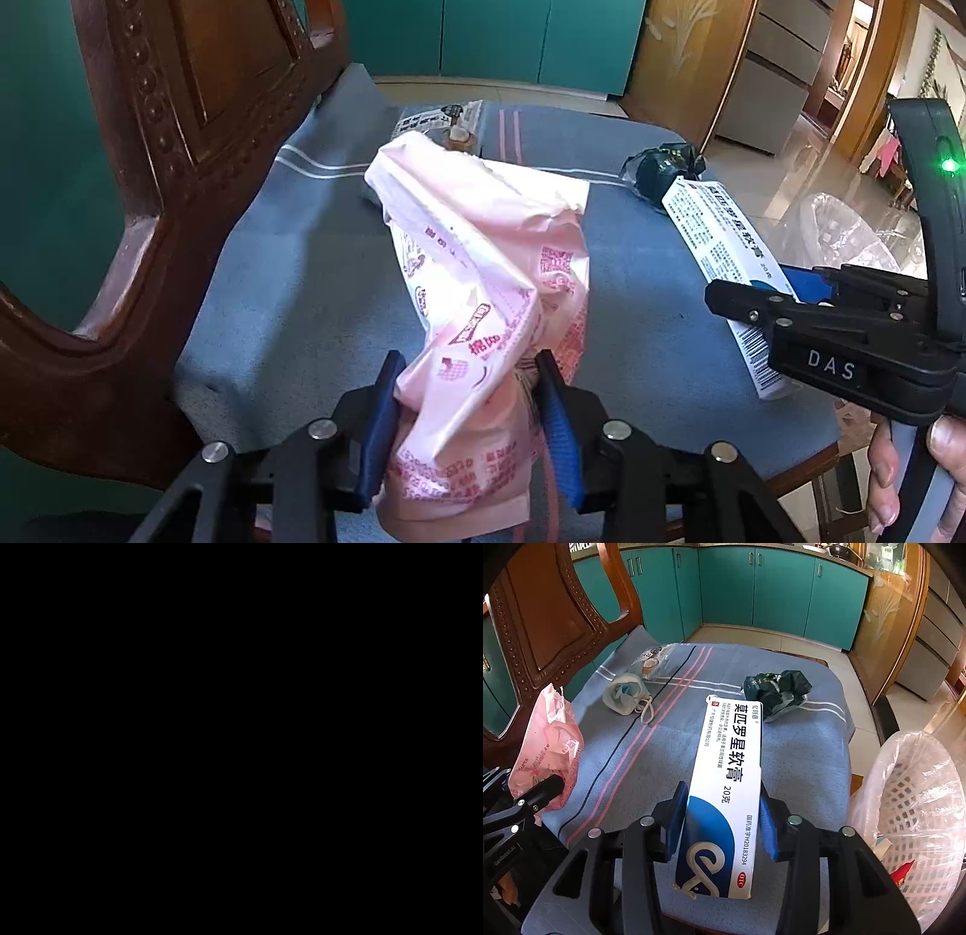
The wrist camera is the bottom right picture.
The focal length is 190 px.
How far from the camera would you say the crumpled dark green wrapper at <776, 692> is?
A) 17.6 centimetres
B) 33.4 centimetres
A) 17.6 centimetres
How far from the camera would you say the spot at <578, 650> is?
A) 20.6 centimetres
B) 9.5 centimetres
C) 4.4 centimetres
A) 20.6 centimetres
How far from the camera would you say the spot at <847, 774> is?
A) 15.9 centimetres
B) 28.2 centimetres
A) 15.9 centimetres
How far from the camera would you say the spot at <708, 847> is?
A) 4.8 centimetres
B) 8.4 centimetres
B) 8.4 centimetres
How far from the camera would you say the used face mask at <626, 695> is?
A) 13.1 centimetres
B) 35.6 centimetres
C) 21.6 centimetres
C) 21.6 centimetres
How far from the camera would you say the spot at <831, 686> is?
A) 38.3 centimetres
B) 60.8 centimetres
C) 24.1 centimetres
C) 24.1 centimetres
